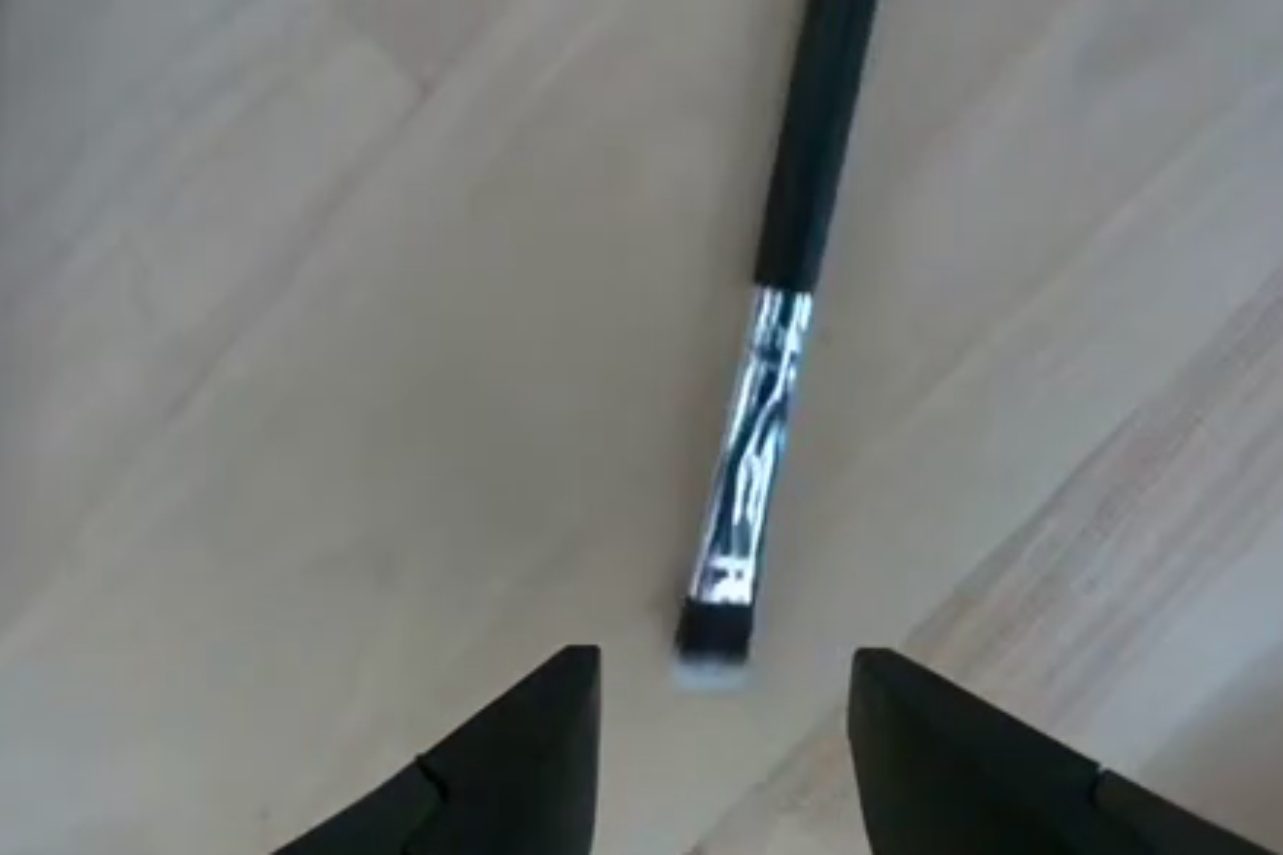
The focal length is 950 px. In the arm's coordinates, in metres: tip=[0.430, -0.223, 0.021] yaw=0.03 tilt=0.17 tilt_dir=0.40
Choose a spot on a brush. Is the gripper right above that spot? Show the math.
Brush: pixel (838, 56)
Where the gripper would land: (689, 627)
Error right in the picture: about 0.015 m
Error up in the picture: about 0.071 m
Picture right, in the arm's axes = (cos(yaw), sin(yaw)) = (cos(0.03), sin(0.03)) = (1.000, 0.030)
Picture up, in the arm's axes = (-sin(yaw), cos(yaw)) = (-0.030, 1.000)
Move = error right * picture right + error up * picture up = 0.015 * (1.000, 0.030) + 0.071 * (-0.030, 1.000) = (0.013, 0.071) m
Goal = tip + move = (0.430, -0.223) + (0.013, 0.071) = (0.443, -0.152) m
Distance to move = sqrt(0.013^2 + 0.071^2) = 0.072 m
Lined up (within 0.02 m)? 0.072 >= 0.02, so no
